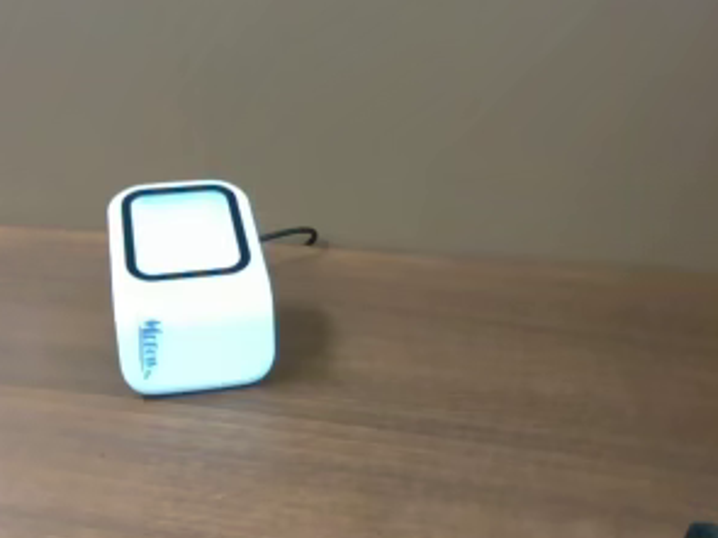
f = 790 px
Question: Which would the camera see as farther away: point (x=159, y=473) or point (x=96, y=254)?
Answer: point (x=96, y=254)

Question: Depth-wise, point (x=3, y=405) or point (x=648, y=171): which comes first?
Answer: point (x=3, y=405)

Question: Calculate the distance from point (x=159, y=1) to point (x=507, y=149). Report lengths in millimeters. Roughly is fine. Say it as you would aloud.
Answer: two hundred eighty millimetres

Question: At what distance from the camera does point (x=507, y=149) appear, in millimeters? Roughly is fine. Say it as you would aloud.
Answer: five hundred ninety-seven millimetres

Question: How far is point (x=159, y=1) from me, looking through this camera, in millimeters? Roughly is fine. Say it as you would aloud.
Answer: five hundred seventy-four millimetres

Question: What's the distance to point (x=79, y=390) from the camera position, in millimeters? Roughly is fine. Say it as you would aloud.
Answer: four hundred forty-seven millimetres

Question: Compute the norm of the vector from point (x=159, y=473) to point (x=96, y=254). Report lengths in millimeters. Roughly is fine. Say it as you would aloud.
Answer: two hundred seventy-nine millimetres

